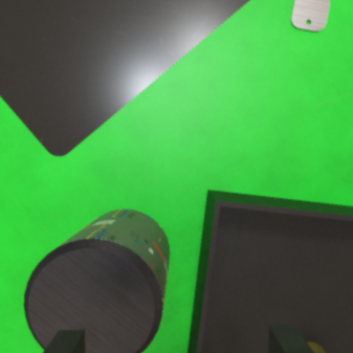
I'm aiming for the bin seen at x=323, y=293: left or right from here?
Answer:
right
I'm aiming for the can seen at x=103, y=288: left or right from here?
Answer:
left
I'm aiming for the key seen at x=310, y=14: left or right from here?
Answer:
right
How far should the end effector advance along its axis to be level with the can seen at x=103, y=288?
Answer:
3.1 centimetres
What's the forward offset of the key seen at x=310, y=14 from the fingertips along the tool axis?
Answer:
12.9 centimetres
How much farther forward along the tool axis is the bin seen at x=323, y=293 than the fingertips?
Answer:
13.6 centimetres
